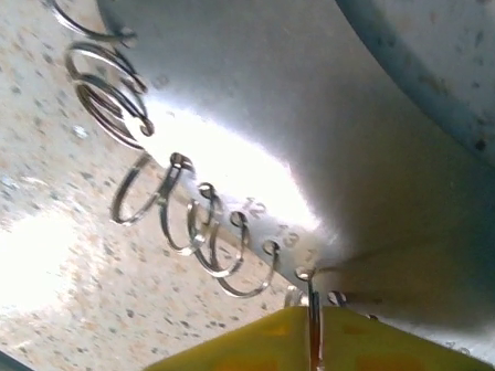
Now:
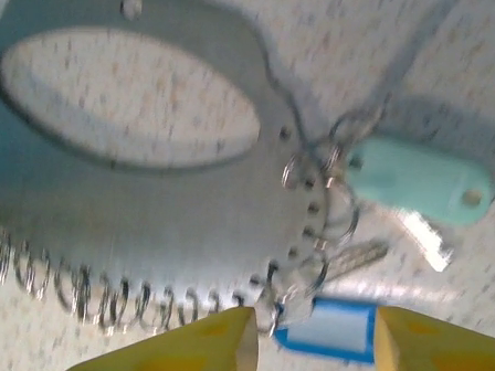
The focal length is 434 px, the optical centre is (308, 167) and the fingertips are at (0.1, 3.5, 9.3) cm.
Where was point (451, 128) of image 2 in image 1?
out of view
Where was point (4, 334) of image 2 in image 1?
[138, 278]
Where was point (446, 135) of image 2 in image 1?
out of view
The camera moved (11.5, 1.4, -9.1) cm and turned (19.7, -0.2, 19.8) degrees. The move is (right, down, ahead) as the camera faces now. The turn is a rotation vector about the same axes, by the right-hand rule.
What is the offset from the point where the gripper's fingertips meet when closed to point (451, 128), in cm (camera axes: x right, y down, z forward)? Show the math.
Same point in image 1: out of view, so can't triangulate
Depth by eye ≈ 14.1 cm
Right of the camera = (x - centre x) · depth / focal length = (451 - 308) · 14.1 / 434 = 4.6 cm
Down from the camera = (y - centre y) · depth / focal length = (128 - 167) · 14.1 / 434 = -1.3 cm
Offset = (right, down, depth) - fingertips = (4.6, -1.3, 14.1) - (0.1, 3.5, 9.3) = (4.5, -4.8, 4.8) cm
Between the fingers? no
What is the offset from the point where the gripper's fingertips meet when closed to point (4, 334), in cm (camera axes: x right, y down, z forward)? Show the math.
Same point in image 1: (138, 278)
Lens distortion: small
With the camera's turn undone = (138, 278) rotated by (-19.7, 0.2, -19.8) degrees = (193, 523)
Parallax in x = 193 - 4 = 189 px
Pixels from centre = 193 - 308 = -115 px
Depth = (focal length · move right - pixels from centre · move ahead) / parallax = (434 · 11.5 - (-115) · (-9.1)) / 189 = (4991 - 1046.5) / 189 = 3944.5 / 189 = 20.9 cm
Right of the camera ≈ -14.9 cm
Down from the camera ≈ 8.1 cm
Offset = (right, down, depth) - fingertips = (-14.9, 8.1, 20.9) - (0.1, 3.5, 9.3) = (-15.0, 4.6, 11.6) cm
Between the fingers? no
